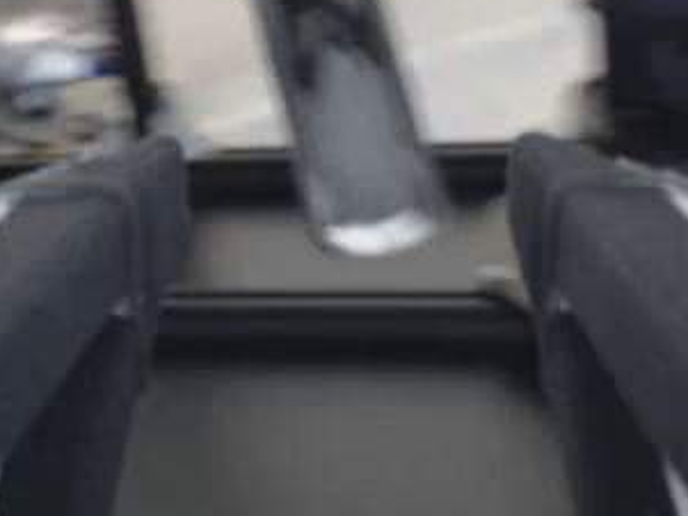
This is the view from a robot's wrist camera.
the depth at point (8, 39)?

117.0 inches

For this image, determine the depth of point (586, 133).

24.8 inches

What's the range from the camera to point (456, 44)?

38.4 inches

